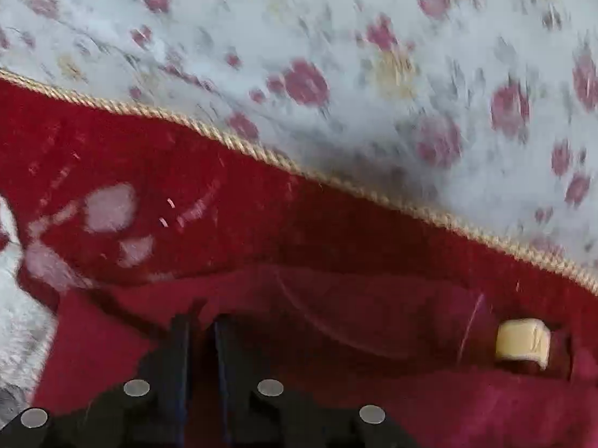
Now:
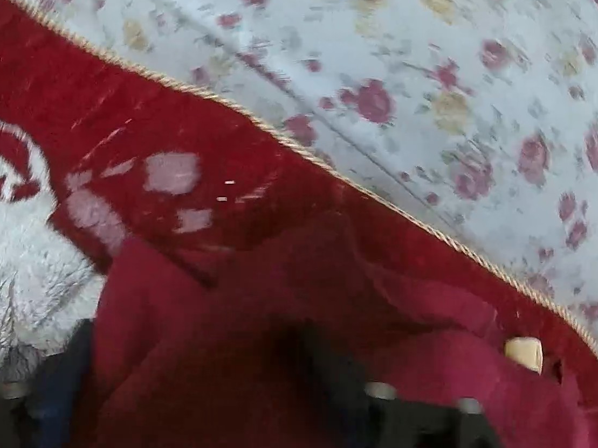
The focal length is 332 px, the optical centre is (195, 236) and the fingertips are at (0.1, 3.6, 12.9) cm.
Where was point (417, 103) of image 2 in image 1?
[354, 74]
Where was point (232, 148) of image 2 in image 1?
[172, 164]
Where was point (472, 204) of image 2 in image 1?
[444, 174]
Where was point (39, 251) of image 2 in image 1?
[8, 305]
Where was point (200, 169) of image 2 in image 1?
[139, 197]
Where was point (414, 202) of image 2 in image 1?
[379, 181]
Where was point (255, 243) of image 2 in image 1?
[198, 262]
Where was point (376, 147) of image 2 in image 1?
[322, 131]
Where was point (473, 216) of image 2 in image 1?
[448, 186]
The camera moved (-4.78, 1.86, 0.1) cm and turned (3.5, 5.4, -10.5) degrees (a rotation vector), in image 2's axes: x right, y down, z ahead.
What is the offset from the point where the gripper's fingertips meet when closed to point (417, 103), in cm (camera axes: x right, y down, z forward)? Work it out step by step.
Match in image 1: (354, 74)
Lens distortion: too large to triangulate
Depth ≈ 14.4 cm
Right of the camera ≈ 12.4 cm
Down from the camera ≈ -7.4 cm
From the fingertips = (right, down, depth) − fingertips = (12.4, -7.4, 14.4) − (0.1, 3.6, 12.9) = (12.3, -11.0, 1.5) cm
Is that point where the fingertips would close? no
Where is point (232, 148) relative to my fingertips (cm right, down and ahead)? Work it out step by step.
Match in image 1: (172, 164)
Lens distortion: small
Corrected for the turn = (172, 164) rotated by (-3.5, -5.4, 10.5) degrees = (153, 179)
Shift in x = 153 − 232 = -79 px
Pixels from centre = 153 − 195 = -42 px
Depth = (focal length × move right − pixels from centre × move ahead) ÷ shift = (332 × (-4.78) − (-42) × 0.1) ÷ (-79) = (-1586.96 − (-4.2)) ÷ (-79) = -1582.76 ÷ (-79) = 20.0 cm
Right of the camera ≈ 2.3 cm
Down from the camera ≈ -5.5 cm
From the fingertips = (right, down, depth) − fingertips = (2.3, -5.5, 20.0) − (0.1, 3.6, 12.9) = (2.2, -9.1, 7.1) cm
Is that point where the fingertips would close? no
